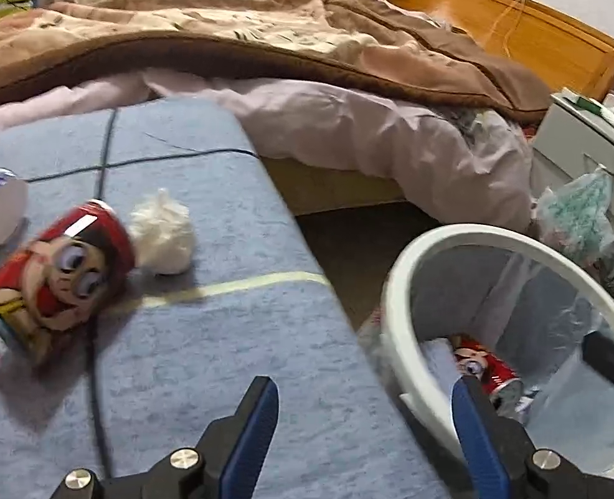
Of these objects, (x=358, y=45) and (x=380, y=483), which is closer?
(x=380, y=483)

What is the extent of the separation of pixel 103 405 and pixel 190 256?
93 millimetres

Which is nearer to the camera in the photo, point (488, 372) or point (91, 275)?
point (91, 275)

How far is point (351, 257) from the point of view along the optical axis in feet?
2.63

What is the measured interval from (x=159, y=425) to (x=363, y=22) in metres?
1.54

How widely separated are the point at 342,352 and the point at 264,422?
0.327 feet

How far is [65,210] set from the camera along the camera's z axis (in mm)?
238

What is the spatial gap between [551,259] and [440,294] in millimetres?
115

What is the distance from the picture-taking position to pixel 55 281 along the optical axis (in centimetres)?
14.7

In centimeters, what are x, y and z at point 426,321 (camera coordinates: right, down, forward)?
(10.5, 6.3, 32.3)

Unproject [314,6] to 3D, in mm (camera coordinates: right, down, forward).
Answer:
(-8, -1124, 1519)

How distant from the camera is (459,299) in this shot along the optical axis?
330 millimetres

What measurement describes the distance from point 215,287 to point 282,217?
0.08 metres

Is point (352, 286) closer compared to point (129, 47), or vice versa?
point (129, 47)

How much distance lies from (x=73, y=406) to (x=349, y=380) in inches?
5.42

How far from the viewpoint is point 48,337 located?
14.3 centimetres

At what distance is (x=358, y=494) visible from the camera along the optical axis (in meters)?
0.14

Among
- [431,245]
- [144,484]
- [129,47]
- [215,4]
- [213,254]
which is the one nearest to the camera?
[144,484]

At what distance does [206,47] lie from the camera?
0.53 metres

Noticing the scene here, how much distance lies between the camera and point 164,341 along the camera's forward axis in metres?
0.18

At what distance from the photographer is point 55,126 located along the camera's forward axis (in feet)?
1.06

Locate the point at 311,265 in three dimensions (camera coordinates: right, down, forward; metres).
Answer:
(0.003, 0.010, 0.243)

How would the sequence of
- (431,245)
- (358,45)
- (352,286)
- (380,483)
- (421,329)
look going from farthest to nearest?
(358,45)
(352,286)
(421,329)
(431,245)
(380,483)
